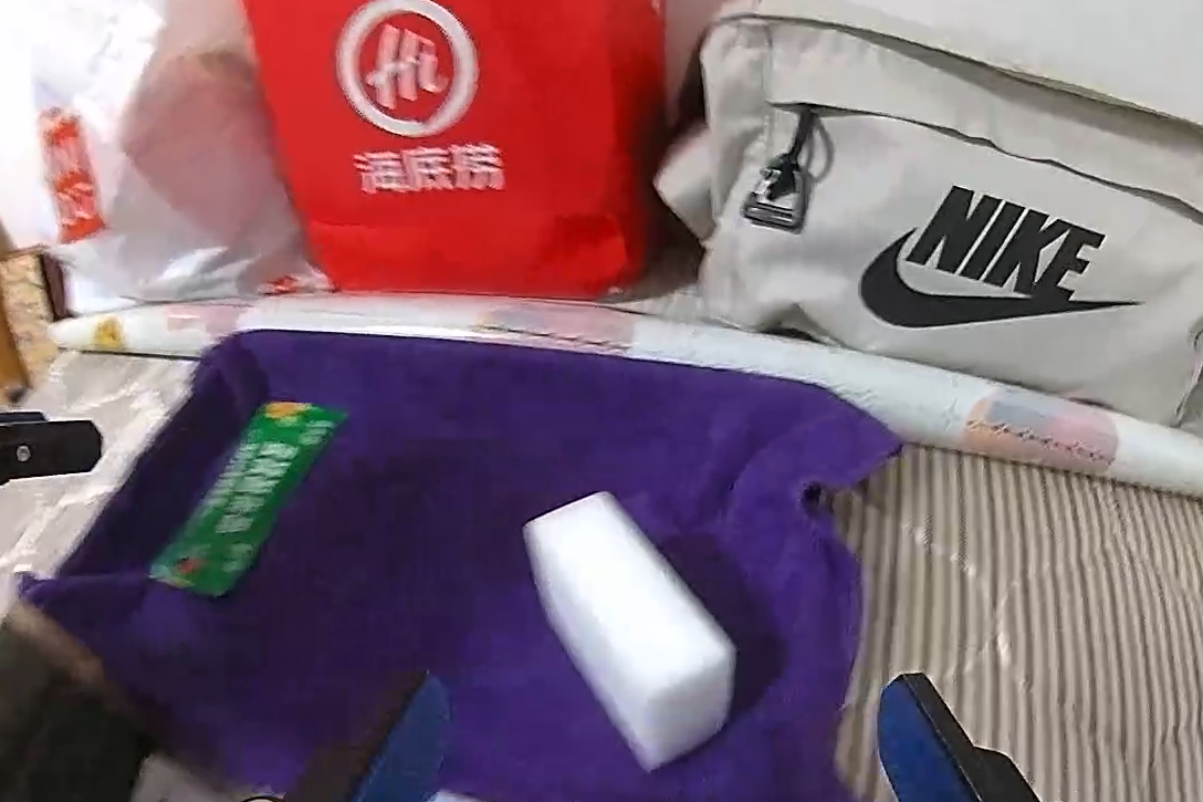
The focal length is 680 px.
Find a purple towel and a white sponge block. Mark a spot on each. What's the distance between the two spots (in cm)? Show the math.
Purple towel: at (474, 457), depth ≈ 31.5 cm
White sponge block: at (635, 623), depth ≈ 20.2 cm
Offset in the image plane ≈ 10.0 cm
Depth offset = 31.5 − 20.2 = 11.3 cm
Straight-line distance = √(offset in the image plane² + depth offset²) = √(10.0² + 11.3²) = 15.1 cm
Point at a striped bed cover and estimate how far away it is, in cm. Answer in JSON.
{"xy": [1071, 634], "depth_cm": 25.6}
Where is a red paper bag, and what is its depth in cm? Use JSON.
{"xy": [452, 81], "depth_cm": 29.6}
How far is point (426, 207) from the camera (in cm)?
36.1
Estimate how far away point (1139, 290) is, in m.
0.262
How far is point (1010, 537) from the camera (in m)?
0.290
